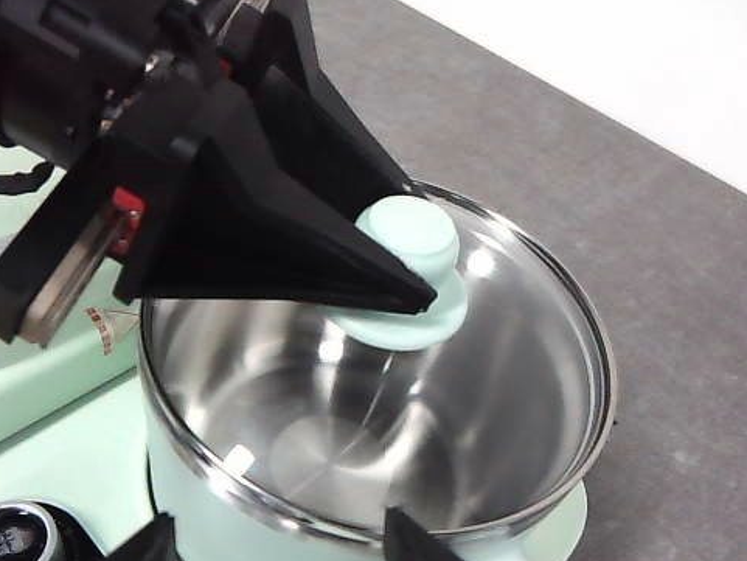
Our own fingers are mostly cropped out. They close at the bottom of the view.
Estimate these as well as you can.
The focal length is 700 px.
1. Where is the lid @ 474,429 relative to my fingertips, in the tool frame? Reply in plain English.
It's 0.08 meters right, 0.06 meters down and 0.15 meters forward in the gripper's frame.
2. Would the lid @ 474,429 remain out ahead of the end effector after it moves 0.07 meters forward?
yes
